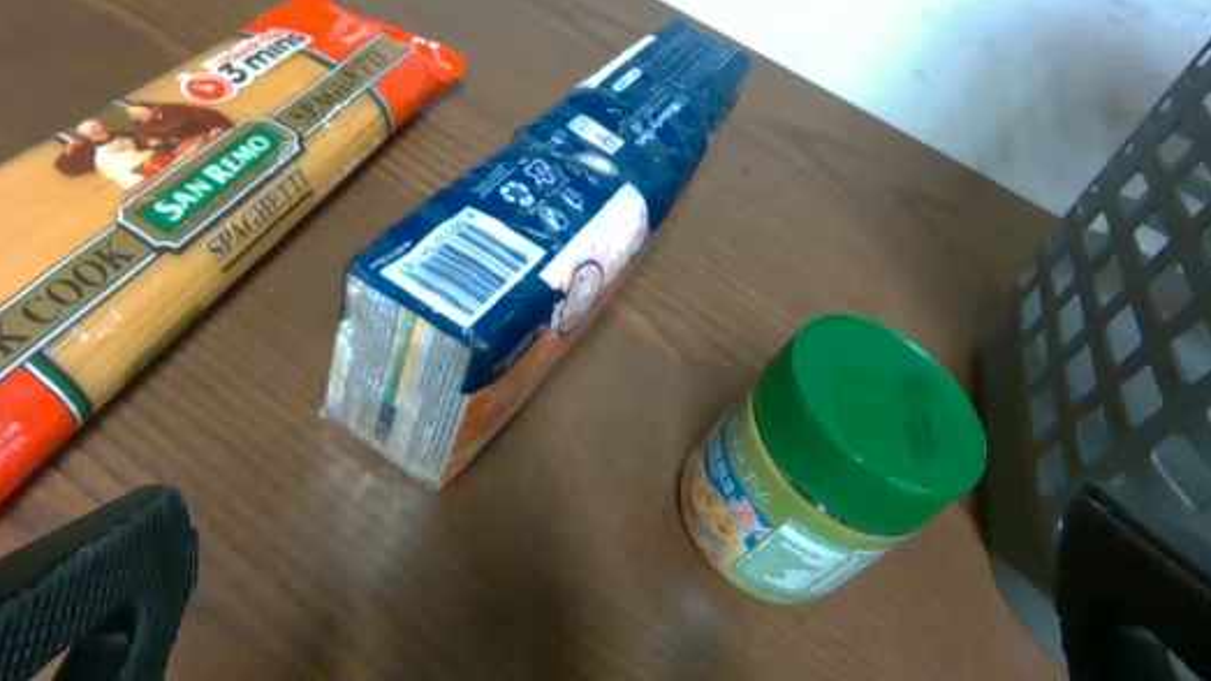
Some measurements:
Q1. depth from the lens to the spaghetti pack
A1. 240 mm

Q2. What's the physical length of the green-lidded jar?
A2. 100 mm

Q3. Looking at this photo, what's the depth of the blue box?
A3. 239 mm

